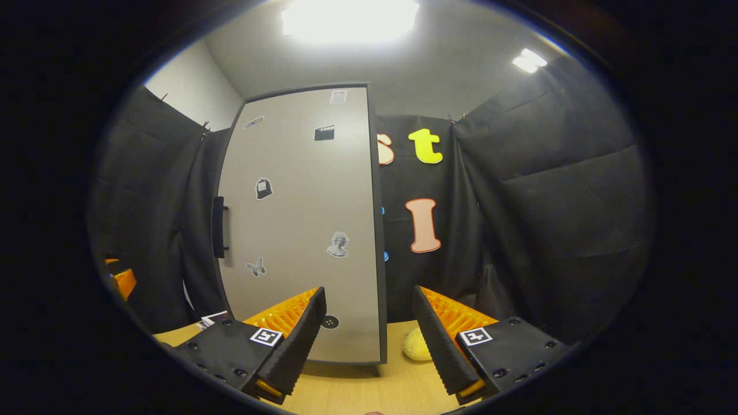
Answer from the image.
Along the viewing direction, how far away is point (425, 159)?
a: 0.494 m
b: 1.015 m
b
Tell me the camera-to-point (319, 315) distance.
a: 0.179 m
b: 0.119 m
b
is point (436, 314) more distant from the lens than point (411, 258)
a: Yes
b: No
b
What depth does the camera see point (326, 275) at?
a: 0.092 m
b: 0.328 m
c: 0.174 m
b
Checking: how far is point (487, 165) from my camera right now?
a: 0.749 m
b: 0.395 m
a
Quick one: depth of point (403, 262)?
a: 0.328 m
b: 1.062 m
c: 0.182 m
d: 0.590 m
b
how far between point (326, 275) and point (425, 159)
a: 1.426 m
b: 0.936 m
b
